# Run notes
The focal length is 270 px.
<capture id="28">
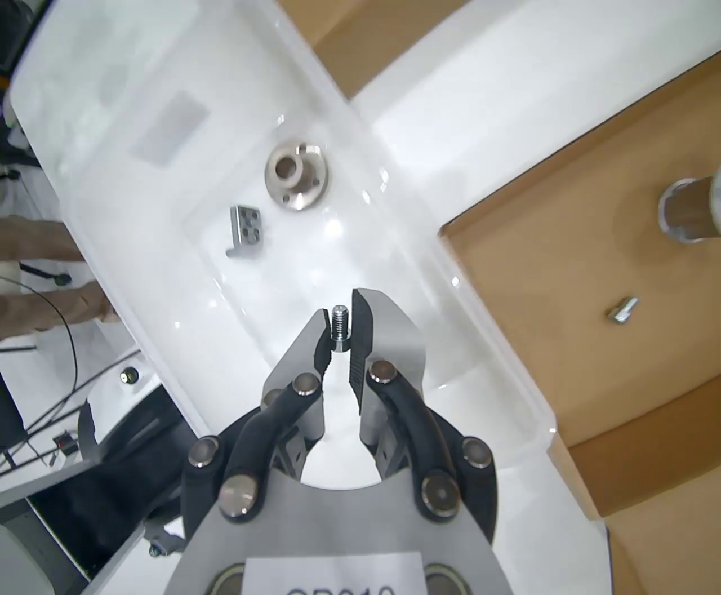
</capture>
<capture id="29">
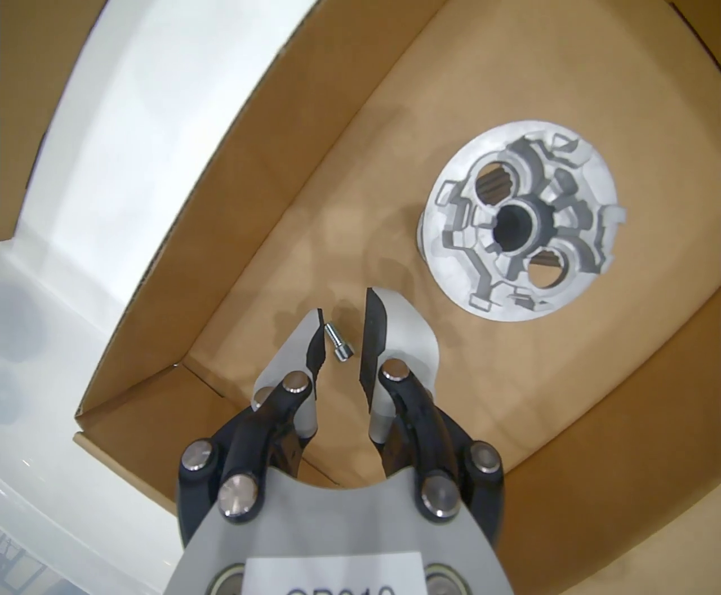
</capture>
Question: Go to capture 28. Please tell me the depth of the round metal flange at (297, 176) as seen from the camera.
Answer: 9.0 inches

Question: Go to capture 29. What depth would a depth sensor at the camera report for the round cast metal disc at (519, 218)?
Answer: 3.2 inches

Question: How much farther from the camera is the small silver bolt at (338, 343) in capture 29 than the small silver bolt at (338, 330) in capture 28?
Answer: 1.2 inches

